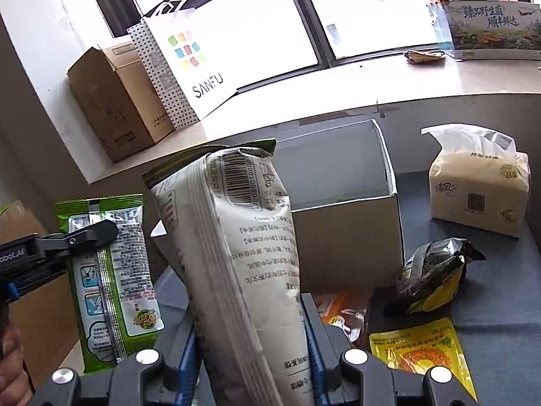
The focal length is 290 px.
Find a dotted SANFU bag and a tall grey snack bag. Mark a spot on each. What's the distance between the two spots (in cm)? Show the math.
Dotted SANFU bag: at (184, 61), depth ≈ 82.6 cm
Tall grey snack bag: at (249, 279), depth ≈ 9.6 cm
Gap across the image ≈ 60.2 cm
Depth gap = 82.6 - 9.6 = 73.0 cm
Distance = √(gap across the image² + depth gap²) = √(60.2² + 73.0²) = 94.6 cm
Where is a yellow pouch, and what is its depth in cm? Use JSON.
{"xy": [418, 354], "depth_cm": 20.7}
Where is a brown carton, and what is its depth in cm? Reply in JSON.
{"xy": [115, 100], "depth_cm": 78.6}
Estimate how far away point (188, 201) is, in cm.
10.8
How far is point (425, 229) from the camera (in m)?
0.331
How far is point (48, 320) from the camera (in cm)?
75.1
